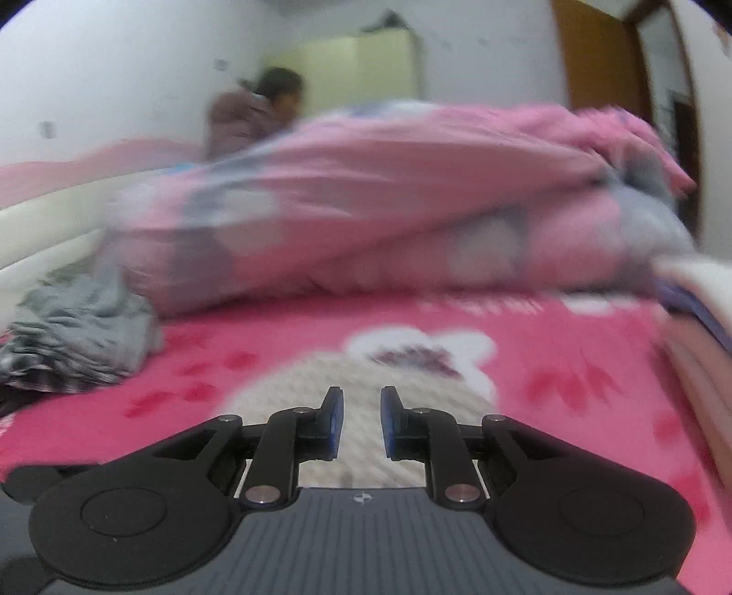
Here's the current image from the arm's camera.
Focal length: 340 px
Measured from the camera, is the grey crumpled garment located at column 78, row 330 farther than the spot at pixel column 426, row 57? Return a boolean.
false
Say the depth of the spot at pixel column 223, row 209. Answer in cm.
52.7 centimetres
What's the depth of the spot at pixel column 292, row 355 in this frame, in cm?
53.3 centimetres
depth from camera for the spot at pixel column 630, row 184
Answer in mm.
537 millimetres
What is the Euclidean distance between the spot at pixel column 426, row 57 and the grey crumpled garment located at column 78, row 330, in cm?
220.2 centimetres
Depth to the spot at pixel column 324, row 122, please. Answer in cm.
55.0 centimetres
